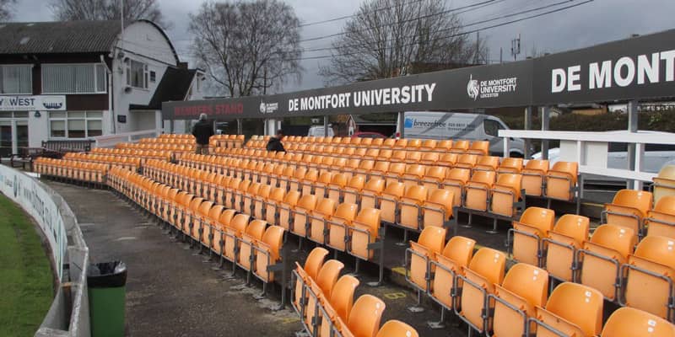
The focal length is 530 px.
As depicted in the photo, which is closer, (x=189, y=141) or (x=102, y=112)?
(x=189, y=141)

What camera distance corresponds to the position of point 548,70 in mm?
9484

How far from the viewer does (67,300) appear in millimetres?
4699

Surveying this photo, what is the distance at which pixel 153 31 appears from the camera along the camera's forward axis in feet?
111

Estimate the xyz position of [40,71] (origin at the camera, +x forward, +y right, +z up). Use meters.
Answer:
(30.34, -17.12, 5.61)

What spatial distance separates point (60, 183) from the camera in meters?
20.2

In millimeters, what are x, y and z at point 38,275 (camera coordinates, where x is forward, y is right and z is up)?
(8414, -4775, -1704)

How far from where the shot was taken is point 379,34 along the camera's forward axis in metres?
32.8

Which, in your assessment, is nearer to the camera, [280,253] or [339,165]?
[280,253]

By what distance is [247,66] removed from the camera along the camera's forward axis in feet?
148

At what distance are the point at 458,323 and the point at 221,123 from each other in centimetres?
3625

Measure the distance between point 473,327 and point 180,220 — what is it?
646cm

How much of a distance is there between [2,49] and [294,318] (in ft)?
105

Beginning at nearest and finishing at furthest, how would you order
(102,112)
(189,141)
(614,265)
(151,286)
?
(614,265) < (151,286) < (189,141) < (102,112)

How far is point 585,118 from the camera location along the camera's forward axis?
22125 mm

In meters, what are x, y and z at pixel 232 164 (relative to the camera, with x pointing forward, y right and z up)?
(13.64, -2.72, 0.10)

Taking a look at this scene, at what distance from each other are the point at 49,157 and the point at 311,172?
19407mm

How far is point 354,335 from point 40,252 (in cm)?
850

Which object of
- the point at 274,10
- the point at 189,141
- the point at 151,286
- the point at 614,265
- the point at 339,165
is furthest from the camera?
the point at 274,10

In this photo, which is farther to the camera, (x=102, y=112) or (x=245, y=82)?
(x=245, y=82)

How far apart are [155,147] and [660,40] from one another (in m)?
17.7

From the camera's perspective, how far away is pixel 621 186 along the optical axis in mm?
12328

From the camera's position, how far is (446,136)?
21.4 metres
